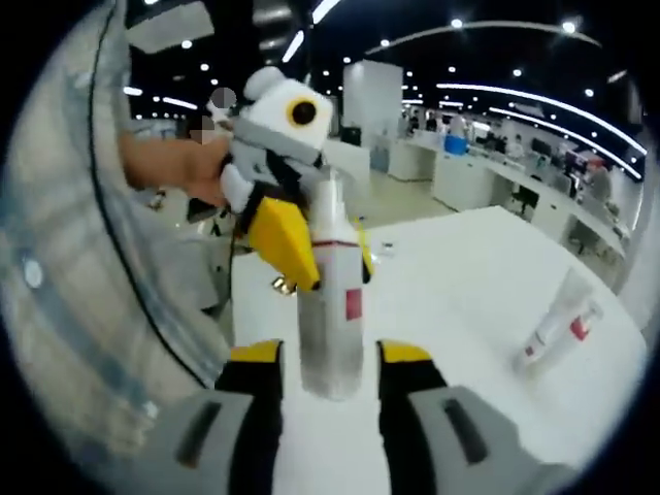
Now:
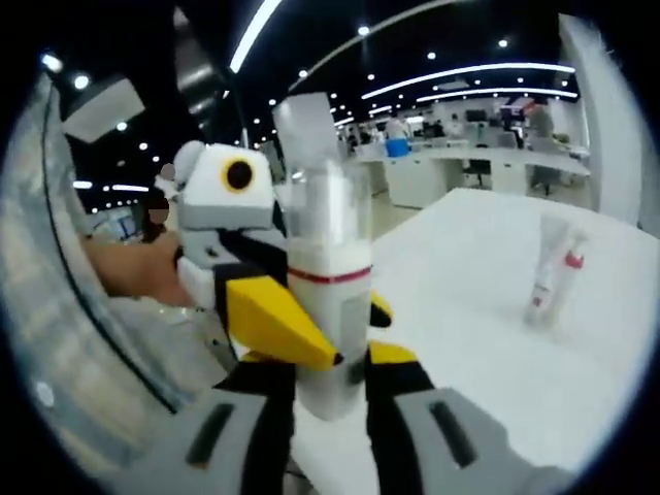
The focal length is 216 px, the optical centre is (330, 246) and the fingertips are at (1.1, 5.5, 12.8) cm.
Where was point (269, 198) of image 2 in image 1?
[321, 142]
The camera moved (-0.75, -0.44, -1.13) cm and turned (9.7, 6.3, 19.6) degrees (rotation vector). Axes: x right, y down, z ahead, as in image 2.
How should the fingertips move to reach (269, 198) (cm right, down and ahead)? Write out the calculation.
In image 1: (321, 142)
Lens distortion: too large to triangulate
Depth by eye ≈ 15.4 cm
Right of the camera ≈ -4.5 cm
Down from the camera ≈ -3.5 cm
Offset = (right, down, depth) - fingertips = (-4.5, -3.5, 15.4) - (1.1, 5.5, 12.8) = (-5.6, -9.0, 2.6) cm
Between the fingers? no
